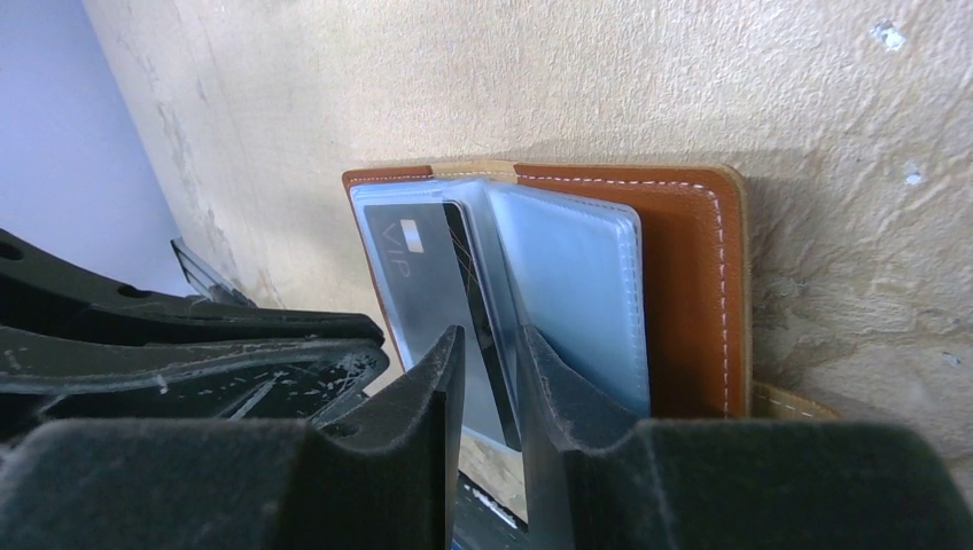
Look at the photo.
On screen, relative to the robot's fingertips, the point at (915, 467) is lower.
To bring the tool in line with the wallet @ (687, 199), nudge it right.
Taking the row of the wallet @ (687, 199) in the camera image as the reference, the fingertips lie below it.
